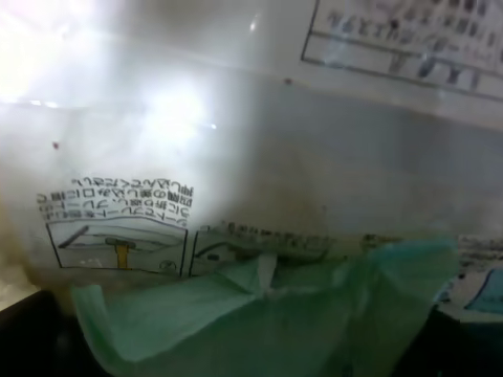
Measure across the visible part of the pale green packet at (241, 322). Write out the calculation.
Physical size ≈ 7.7 cm
Edges: (86, 337), (431, 305)
Size in pixels = √((431 − 86)² + (337 − 305)²) = 346 px
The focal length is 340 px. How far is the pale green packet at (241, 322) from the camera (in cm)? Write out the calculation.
Distance from the camera = focal length × physical size ÷ size in pixels = 340 × 7.7 ÷ 346 = 7.6 cm
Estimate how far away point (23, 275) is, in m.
0.08
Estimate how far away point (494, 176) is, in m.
0.08
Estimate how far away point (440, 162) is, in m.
0.08
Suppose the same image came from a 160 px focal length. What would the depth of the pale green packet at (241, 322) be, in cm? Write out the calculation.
Distance from the camera = focal length × physical size ÷ size in pixels = 160 × 7.7 ÷ 346 = 3.6 cm
